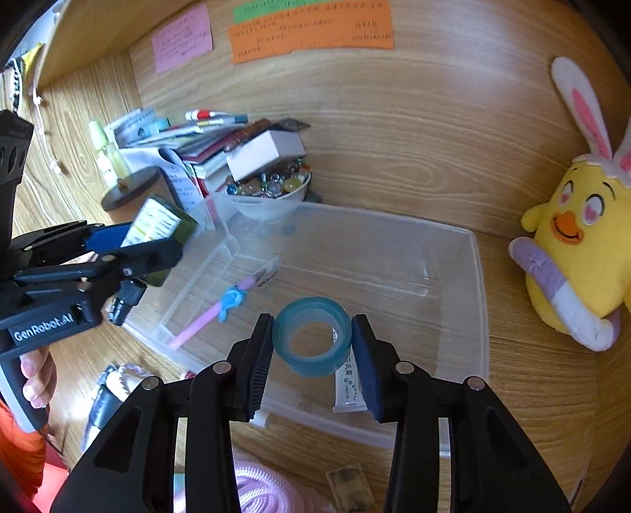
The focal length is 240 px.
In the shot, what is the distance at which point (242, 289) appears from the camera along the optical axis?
0.731ft

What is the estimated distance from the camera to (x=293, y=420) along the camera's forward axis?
0.150 meters

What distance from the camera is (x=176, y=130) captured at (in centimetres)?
24.7

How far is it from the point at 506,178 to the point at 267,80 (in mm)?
314

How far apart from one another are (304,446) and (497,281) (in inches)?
9.65

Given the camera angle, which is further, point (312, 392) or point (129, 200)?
point (129, 200)

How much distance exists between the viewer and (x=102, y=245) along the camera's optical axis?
12.2 centimetres

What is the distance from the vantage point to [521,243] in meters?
0.169

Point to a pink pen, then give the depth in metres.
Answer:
[220,307], 0.211 metres

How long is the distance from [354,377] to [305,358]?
0.070 meters

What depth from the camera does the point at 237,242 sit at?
0.276 metres

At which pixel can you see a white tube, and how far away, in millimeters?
(346, 383), 153 millimeters

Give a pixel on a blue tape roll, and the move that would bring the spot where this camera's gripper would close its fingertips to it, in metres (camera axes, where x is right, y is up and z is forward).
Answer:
(312, 335), offset (0.000, -0.024, 0.069)

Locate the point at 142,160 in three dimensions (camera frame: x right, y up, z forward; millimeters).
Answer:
(-215, 130, 237)

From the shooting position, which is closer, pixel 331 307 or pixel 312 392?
pixel 331 307

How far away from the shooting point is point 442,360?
0.165 meters

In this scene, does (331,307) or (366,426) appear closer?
(331,307)

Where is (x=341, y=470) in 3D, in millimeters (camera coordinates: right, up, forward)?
(20, -137, 117)

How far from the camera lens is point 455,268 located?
18.3 centimetres

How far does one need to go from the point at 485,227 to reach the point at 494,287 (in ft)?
0.309
